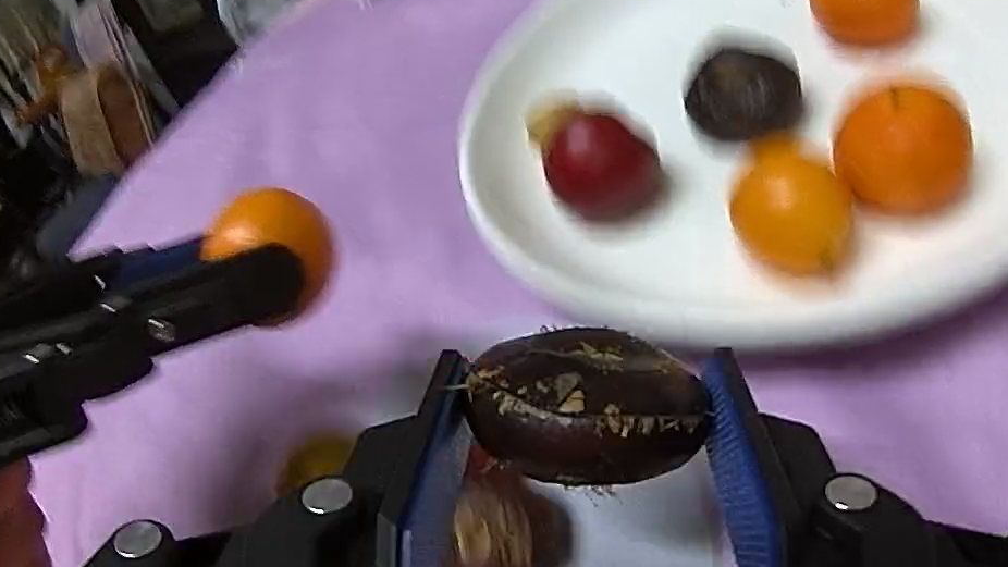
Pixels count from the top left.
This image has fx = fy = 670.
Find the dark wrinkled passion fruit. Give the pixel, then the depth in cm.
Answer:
(588,405), 10.4 cm
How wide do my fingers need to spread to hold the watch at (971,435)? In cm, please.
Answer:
Not found.
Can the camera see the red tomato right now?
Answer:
Yes.
